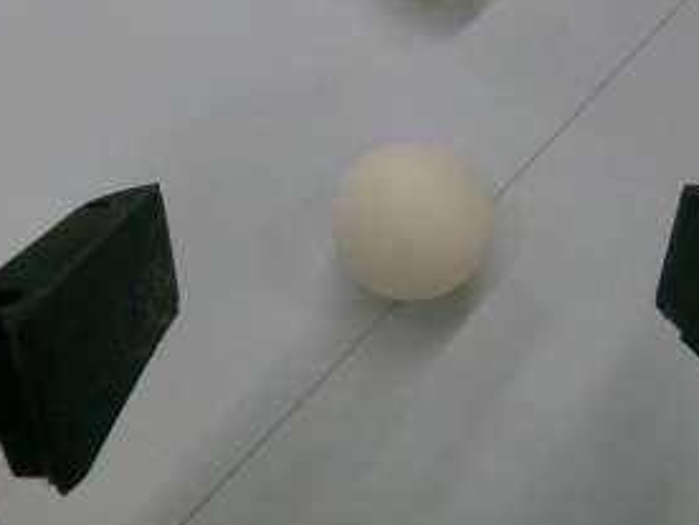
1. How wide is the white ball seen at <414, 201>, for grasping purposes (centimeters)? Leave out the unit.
3.7
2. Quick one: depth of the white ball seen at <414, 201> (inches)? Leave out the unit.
4.9
